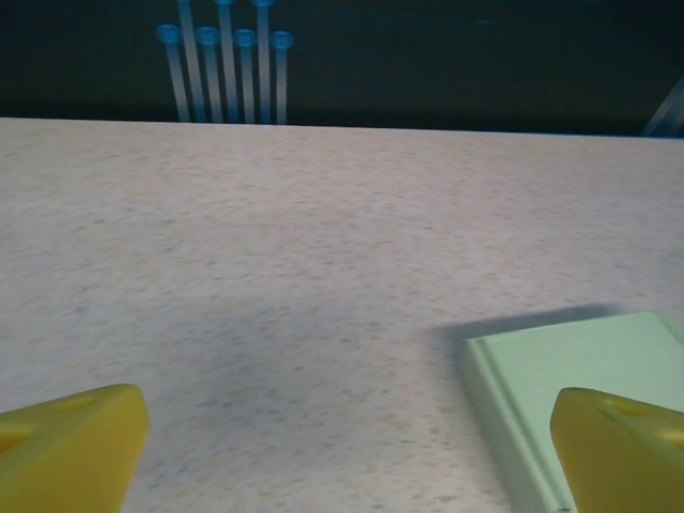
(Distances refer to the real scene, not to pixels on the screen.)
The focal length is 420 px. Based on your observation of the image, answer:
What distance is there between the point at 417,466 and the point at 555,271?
8.58 inches

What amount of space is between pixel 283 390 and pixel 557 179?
0.382 metres

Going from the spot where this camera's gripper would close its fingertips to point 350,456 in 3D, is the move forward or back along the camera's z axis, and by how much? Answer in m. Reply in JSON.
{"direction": "forward", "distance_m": 0.155}

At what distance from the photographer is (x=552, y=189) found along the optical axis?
449mm

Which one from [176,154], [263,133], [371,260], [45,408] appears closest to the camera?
[45,408]

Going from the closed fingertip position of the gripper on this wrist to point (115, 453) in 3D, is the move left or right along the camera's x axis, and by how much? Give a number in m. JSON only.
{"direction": "left", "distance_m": 0.047}

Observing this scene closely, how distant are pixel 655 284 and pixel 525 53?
28.6 cm

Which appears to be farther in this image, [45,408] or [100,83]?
[100,83]

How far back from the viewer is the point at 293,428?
25.6 cm

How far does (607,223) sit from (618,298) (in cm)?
10.2

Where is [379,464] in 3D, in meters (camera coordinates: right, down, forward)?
(0.023, 0.124, 0.247)

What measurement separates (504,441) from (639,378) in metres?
0.101

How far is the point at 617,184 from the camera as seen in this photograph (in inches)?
18.52

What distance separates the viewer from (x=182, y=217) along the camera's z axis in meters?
0.363

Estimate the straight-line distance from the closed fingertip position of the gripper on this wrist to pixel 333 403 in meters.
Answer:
0.186

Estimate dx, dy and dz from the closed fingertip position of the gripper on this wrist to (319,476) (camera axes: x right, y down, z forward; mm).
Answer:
(-15, 93, 146)

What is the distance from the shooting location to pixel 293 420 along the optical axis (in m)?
0.259

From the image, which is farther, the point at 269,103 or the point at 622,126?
the point at 622,126

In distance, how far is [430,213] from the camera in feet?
1.318

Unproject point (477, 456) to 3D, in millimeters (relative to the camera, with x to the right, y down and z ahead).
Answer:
(84, 124, 255)

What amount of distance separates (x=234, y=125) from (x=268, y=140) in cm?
4.7

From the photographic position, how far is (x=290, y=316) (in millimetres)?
308

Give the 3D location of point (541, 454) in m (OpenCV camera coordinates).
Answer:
(0.107, 0.107, 0.221)

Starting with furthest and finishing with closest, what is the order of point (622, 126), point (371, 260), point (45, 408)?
1. point (622, 126)
2. point (371, 260)
3. point (45, 408)

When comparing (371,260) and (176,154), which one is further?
(176,154)

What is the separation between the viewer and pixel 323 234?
0.368 m

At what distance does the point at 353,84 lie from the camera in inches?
18.73
